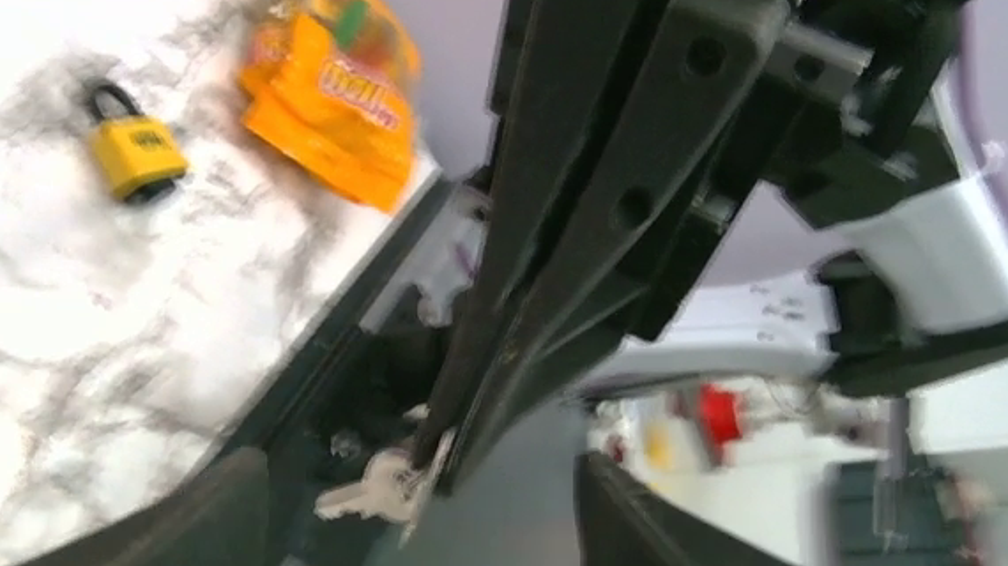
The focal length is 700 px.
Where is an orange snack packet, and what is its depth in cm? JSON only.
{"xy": [333, 68], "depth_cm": 49.3}
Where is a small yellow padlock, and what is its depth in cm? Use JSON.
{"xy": [140, 161], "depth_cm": 37.8}
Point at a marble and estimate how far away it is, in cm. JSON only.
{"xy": [78, 344], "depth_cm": 36.1}
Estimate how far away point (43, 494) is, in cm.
33.3
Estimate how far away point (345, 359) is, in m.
0.536
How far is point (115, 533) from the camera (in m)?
0.097
